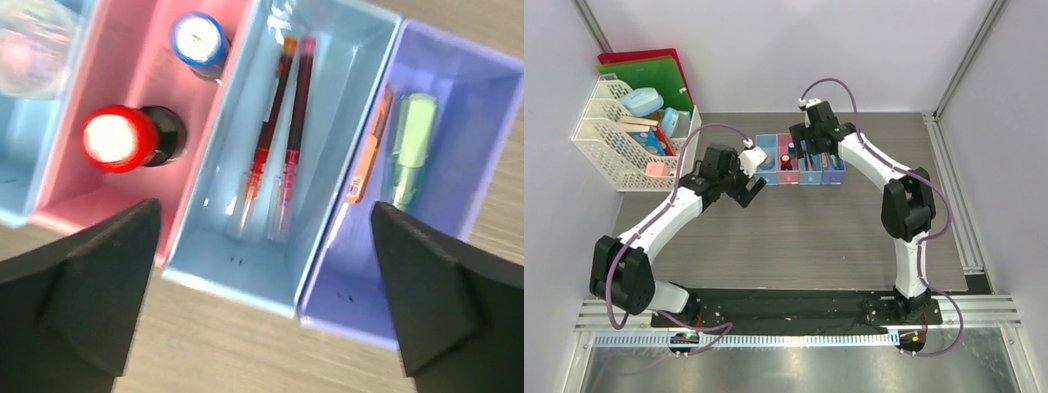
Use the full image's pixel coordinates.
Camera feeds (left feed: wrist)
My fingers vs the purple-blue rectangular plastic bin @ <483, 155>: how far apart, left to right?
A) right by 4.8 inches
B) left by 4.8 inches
A

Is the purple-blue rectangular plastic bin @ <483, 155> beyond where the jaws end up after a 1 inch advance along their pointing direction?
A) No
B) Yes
B

